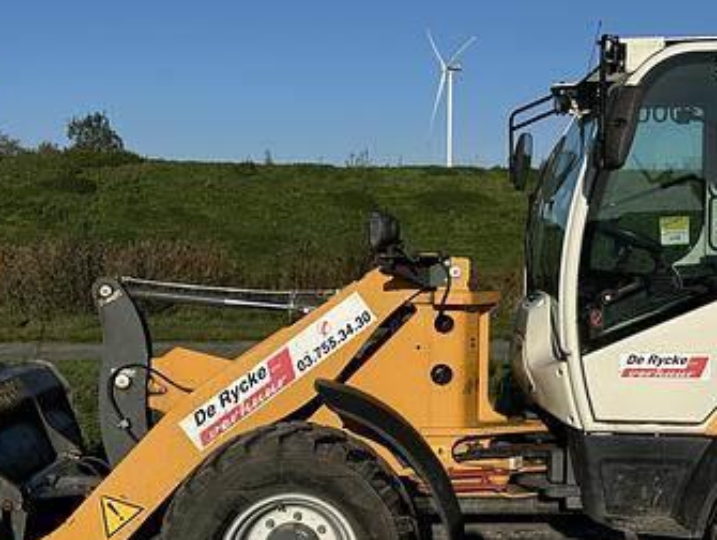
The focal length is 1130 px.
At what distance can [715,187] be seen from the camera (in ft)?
14.9

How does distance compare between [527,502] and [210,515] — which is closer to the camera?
[210,515]

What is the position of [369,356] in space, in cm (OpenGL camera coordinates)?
(5, -39, -502)

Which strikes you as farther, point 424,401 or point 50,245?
point 50,245

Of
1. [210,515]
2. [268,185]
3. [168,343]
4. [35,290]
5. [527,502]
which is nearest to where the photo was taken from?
[210,515]

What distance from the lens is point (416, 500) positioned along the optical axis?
15.0ft

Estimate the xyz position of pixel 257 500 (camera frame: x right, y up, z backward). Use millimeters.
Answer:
(-379, -871, -4253)

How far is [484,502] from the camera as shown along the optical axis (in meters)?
5.06

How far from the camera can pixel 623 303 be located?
4610mm

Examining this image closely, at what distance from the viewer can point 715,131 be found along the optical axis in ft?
14.8

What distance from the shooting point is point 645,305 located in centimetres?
458

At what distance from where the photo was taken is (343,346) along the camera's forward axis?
4.69 m

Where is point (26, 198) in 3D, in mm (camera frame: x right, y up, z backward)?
(-10017, 2135, -35241)

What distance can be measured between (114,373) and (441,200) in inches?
1215

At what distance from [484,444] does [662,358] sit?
95 centimetres

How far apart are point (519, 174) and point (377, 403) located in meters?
1.47

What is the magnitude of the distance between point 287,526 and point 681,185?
2103 millimetres

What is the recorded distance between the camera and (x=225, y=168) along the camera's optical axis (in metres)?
40.2

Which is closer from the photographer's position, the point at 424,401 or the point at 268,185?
the point at 424,401

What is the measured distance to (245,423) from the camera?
4.55 meters

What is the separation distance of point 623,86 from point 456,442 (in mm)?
1728

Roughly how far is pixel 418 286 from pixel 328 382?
0.58m

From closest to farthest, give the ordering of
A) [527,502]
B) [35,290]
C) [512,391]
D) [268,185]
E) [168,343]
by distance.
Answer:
[527,502]
[512,391]
[168,343]
[35,290]
[268,185]
